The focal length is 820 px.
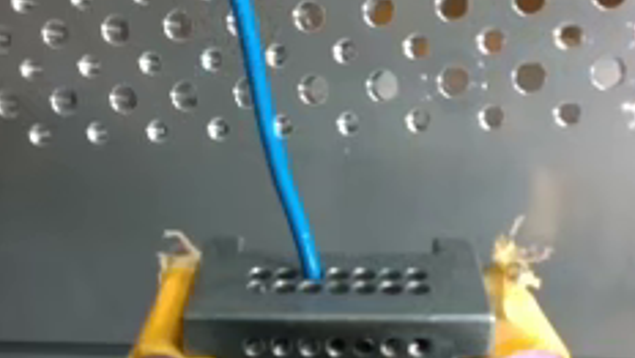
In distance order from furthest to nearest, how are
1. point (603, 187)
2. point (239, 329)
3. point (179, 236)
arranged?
point (179, 236)
point (603, 187)
point (239, 329)

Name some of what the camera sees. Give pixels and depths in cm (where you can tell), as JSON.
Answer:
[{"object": "blue cable", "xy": [261, 107]}, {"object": "dark grey connector", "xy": [332, 323], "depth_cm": 10.9}]

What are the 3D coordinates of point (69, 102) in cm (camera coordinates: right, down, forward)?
(-7.7, -2.4, 26.0)

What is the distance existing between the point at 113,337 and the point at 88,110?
2.88 inches

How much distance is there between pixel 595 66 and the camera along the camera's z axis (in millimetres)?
217

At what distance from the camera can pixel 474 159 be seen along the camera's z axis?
0.748 ft

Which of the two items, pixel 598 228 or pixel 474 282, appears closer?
pixel 474 282

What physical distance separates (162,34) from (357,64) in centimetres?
5.9

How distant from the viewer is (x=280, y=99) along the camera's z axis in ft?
0.788

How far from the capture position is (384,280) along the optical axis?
11.7 centimetres

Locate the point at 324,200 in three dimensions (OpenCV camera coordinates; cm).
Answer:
(0.2, 0.6, 24.0)

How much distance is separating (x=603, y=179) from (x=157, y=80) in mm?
132

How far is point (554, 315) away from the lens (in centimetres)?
22.7

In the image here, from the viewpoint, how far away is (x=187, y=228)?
0.253 m

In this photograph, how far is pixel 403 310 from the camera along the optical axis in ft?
0.362

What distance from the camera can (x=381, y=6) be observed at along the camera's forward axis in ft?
0.760

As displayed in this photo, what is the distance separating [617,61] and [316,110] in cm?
8.2

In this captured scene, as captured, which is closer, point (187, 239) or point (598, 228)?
point (598, 228)
